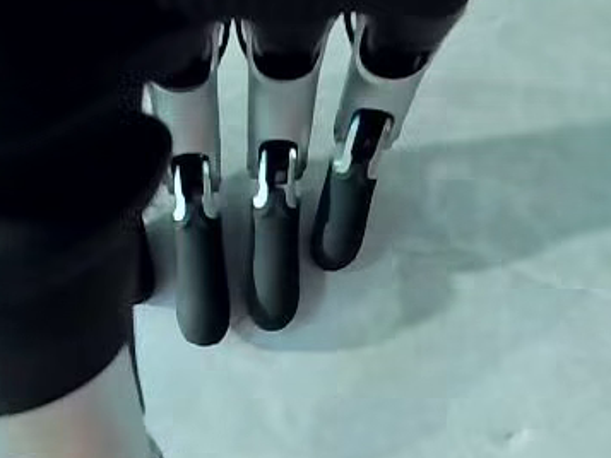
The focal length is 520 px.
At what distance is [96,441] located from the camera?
71 mm

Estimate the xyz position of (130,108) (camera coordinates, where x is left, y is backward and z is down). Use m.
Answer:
(0.020, -0.058, -0.014)

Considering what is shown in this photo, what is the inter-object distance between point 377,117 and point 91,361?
104 mm

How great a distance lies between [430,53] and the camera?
0.433 feet

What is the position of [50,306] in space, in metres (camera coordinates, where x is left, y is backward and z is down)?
(0.030, -0.056, 0.009)

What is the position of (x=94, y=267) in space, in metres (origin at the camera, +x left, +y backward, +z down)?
(0.025, -0.058, 0.004)

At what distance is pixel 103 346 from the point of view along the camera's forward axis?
6.5 centimetres

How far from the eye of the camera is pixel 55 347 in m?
0.06

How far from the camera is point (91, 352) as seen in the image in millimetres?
64

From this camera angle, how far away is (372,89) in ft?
0.45

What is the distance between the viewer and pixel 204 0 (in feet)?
0.19

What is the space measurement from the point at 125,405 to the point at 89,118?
44 millimetres

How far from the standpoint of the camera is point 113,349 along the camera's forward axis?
6.7 cm

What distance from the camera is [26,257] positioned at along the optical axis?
5.1 centimetres
